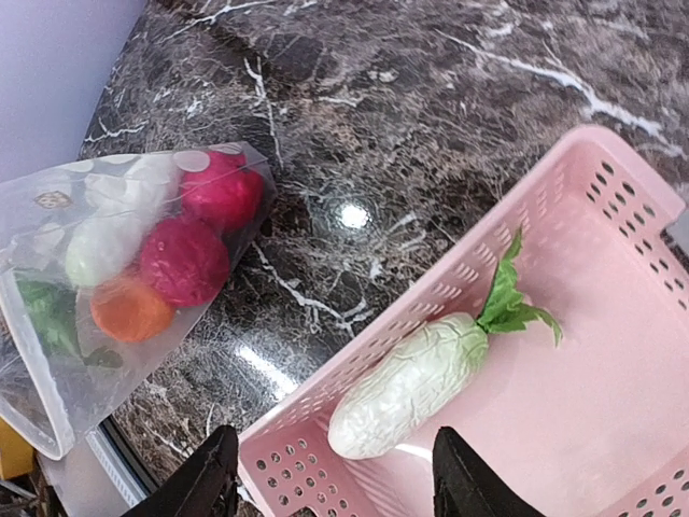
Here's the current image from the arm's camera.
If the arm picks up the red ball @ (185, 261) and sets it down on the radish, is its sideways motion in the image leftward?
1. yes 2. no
2
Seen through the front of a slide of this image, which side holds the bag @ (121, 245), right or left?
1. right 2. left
2
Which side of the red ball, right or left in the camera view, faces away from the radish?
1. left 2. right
1
